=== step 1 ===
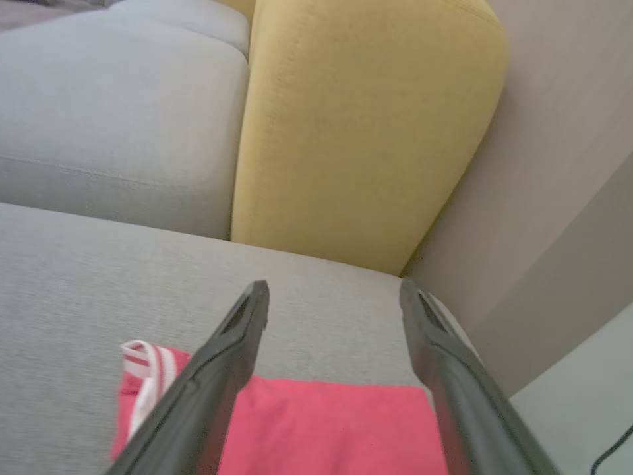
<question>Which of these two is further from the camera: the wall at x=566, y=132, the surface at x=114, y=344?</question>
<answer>The wall at x=566, y=132.</answer>
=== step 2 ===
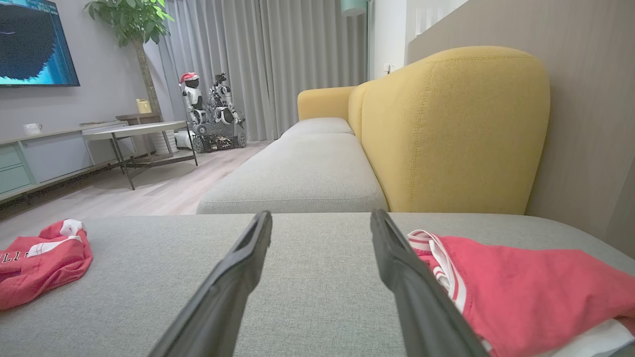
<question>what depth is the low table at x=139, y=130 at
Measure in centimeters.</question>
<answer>Roughly 190.0 cm.</answer>
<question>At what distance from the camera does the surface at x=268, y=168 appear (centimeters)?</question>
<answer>Roughly 85.7 cm.</answer>
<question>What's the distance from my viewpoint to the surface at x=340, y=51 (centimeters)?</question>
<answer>Roughly 334.6 cm.</answer>
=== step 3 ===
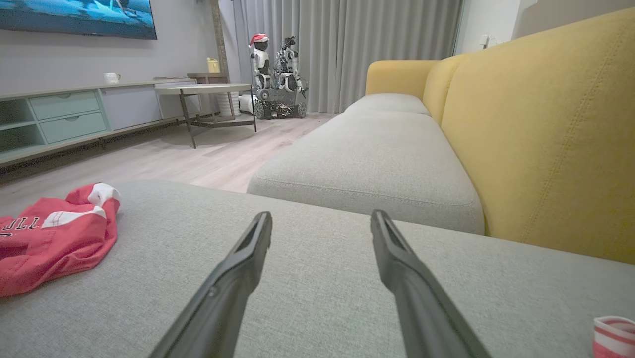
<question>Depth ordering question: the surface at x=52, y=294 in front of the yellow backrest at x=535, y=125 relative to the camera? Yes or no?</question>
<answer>Yes.</answer>
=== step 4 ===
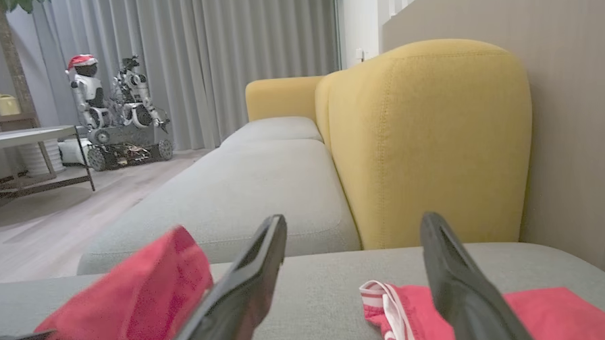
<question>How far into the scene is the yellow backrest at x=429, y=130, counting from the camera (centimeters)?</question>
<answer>Roughly 55.0 cm.</answer>
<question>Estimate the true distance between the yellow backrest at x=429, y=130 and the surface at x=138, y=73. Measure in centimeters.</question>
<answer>Roughly 343.4 cm.</answer>
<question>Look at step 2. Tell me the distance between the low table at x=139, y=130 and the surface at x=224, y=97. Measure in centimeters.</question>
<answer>Roughly 162.9 cm.</answer>
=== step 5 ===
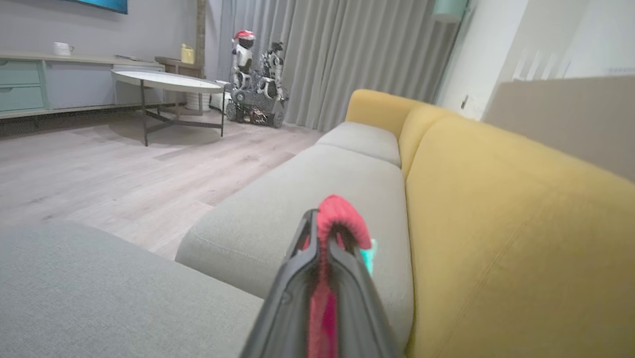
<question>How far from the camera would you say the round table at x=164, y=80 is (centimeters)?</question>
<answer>Roughly 197.8 cm.</answer>
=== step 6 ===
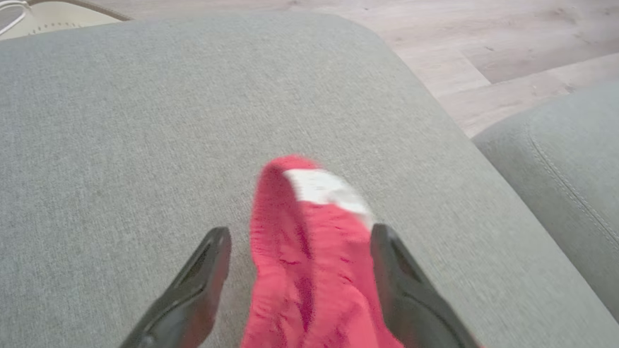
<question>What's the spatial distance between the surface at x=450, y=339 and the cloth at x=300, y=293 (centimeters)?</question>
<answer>Roughly 11.2 cm.</answer>
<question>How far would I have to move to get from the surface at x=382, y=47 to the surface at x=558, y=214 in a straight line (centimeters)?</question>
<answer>Roughly 29.6 cm.</answer>
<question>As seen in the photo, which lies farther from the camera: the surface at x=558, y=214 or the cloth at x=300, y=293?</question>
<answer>The surface at x=558, y=214.</answer>
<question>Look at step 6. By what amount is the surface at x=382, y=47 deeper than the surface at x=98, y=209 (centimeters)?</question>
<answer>Roughly 23.1 cm.</answer>
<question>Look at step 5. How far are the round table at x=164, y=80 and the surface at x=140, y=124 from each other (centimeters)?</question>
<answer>Roughly 64.5 cm.</answer>
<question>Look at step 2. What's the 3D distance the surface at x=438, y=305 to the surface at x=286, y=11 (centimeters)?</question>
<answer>Roughly 405.4 cm.</answer>
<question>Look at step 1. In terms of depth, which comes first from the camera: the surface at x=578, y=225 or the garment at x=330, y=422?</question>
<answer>The garment at x=330, y=422.</answer>
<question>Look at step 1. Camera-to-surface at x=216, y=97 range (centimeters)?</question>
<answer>Roughly 78.8 cm.</answer>
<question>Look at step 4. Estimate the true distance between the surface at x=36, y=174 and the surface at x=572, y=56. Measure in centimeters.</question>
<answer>Roughly 373.8 cm.</answer>
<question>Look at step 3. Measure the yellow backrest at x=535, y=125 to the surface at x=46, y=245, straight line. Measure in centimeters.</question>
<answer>Roughly 71.2 cm.</answer>
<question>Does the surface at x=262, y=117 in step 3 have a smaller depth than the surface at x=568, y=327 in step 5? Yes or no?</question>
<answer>No.</answer>
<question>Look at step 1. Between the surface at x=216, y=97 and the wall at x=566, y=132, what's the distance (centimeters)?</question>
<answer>Roughly 69.9 cm.</answer>
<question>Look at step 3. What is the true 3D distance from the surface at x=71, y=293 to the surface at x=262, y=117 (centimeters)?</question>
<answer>Roughly 325.7 cm.</answer>
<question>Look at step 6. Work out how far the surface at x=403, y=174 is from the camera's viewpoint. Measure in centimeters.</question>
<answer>Roughly 30.7 cm.</answer>
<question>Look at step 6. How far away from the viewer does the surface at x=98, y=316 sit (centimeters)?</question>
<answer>Roughly 18.8 cm.</answer>
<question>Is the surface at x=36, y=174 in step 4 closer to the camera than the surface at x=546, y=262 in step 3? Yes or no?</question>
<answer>No.</answer>
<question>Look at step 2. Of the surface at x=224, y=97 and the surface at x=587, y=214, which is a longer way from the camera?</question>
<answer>The surface at x=224, y=97.</answer>
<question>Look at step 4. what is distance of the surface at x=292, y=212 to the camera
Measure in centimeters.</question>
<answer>Roughly 71.9 cm.</answer>
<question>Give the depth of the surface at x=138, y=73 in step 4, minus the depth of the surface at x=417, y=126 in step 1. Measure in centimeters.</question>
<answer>299.0 cm.</answer>
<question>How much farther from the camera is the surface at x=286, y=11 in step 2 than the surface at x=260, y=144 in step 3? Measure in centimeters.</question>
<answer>110.2 cm.</answer>
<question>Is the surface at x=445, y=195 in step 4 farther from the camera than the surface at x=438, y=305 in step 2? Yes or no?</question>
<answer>Yes.</answer>
